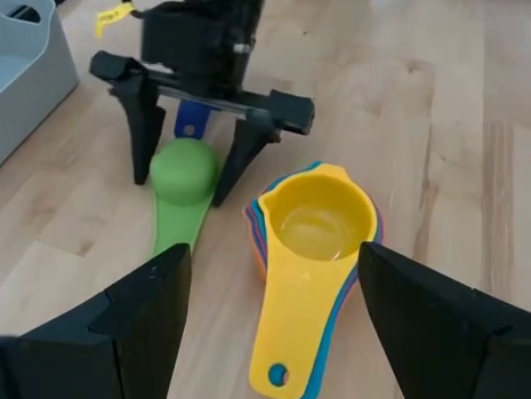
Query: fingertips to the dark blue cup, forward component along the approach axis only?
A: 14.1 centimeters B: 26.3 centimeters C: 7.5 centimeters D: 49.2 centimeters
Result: B
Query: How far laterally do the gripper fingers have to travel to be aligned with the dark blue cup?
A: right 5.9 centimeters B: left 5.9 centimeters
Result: B
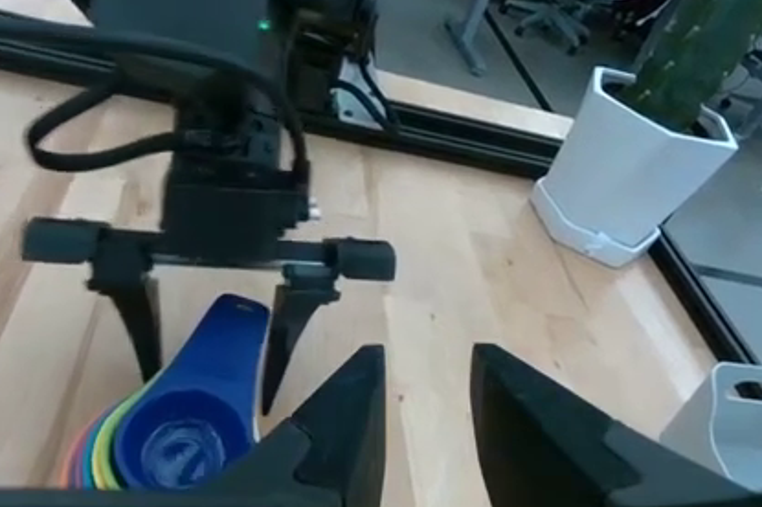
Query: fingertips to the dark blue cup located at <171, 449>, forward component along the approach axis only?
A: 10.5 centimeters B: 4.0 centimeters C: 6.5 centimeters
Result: A
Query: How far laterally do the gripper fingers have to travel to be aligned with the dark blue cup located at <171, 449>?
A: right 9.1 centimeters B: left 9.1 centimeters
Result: B
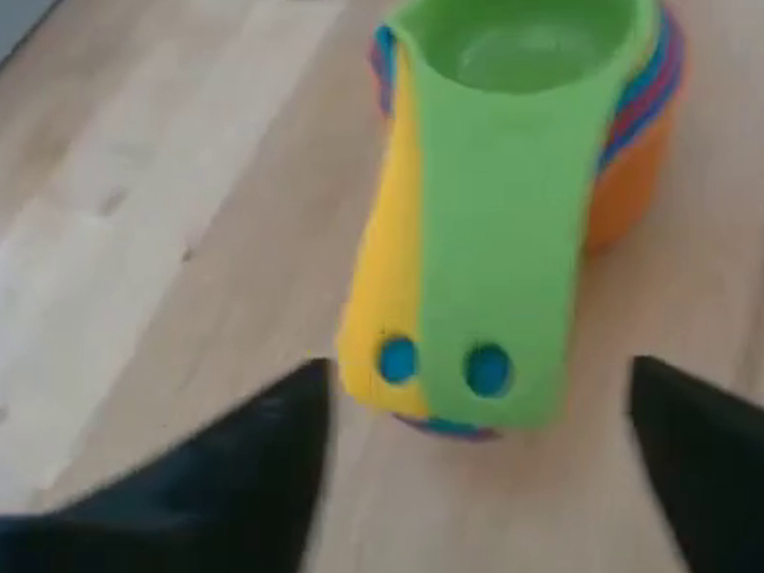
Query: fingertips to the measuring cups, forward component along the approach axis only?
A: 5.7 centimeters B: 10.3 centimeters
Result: A
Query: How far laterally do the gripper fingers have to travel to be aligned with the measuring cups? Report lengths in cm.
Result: Right 1.4 centimeters.
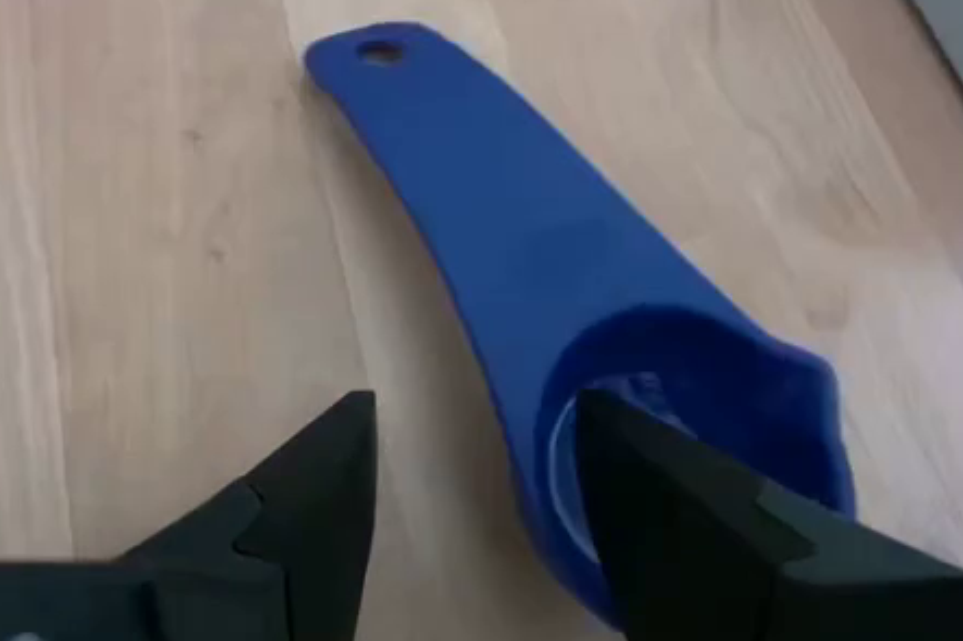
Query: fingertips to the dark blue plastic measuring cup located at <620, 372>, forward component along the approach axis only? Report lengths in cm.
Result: 1.0 centimeters.
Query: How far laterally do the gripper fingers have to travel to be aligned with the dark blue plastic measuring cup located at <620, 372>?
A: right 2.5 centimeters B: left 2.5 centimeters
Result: A
